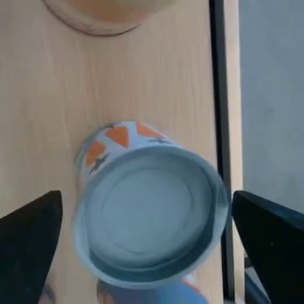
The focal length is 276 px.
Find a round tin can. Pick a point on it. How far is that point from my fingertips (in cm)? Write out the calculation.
Where the fingertips would meet: at (152, 200), depth: about 10.9 cm
Round tin can: at (148, 211), depth: about 12.3 cm
Ahead = object depth - fingertip depth = 12.3 - 10.9 = 1.4 cm
Right of the fingertips: about 0.0 cm
Down from the fingertips: about 0.7 cm
Distance = sqrt(ahead^2 + right^2 + down^2) = sqrt(1.4^2 + 0.0^2 + 0.7^2) = 1.6 cm
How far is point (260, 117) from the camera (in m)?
1.180
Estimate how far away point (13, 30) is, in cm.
14.0
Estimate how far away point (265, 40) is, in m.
1.088
